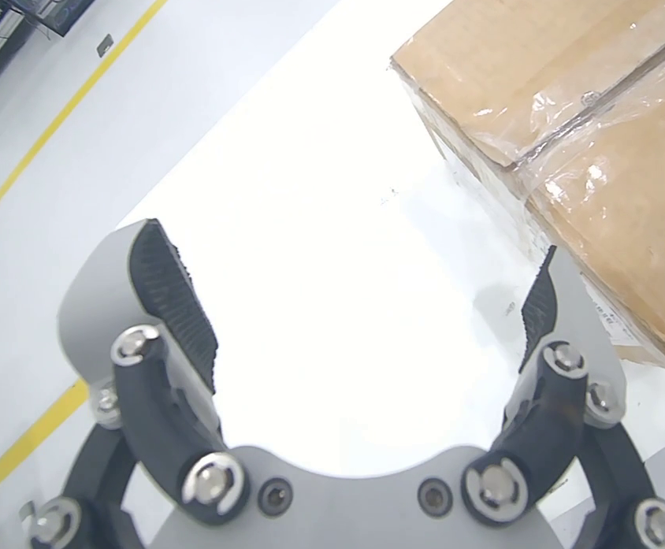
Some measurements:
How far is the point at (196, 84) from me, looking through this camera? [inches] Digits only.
59.7
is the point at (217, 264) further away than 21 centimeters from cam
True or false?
True
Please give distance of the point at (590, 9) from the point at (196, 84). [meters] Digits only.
1.644
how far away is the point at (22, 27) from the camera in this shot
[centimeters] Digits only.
248.1
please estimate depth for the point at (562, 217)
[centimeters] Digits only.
17.5
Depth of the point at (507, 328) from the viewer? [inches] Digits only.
13.0
